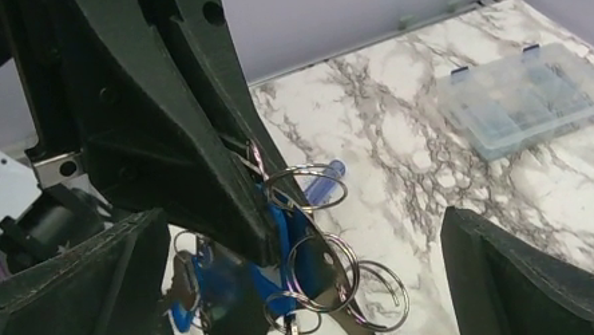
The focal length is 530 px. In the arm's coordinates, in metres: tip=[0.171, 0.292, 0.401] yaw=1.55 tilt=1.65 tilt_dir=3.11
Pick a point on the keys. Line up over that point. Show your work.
Keys: pixel (280, 231)
Going straight down, the gripper lands at: (303, 231)
Offset right in the image ≈ -0.007 m
Offset up in the image ≈ 0.002 m
Image right, in the arm's axes = (cos(yaw), sin(yaw)) = (cos(1.55), sin(1.55)) = (0.021, 1.000)
Image up, in the arm's axes = (-sin(yaw), cos(yaw)) = (-1.000, 0.021)
Move = offset right × image right + offset up × image up = -0.007 × (0.021, 1.000) + 0.002 × (-1.000, 0.021) = (-0.002, -0.007) m
New position = tip + move = (0.171, 0.292) + (-0.002, -0.007) = (0.169, 0.285) m
Distance to move = √((-0.002)² + (-0.007)²) = 0.007 m
Already lined up (within 0.02 m)? 0.007 < 0.02, so yes
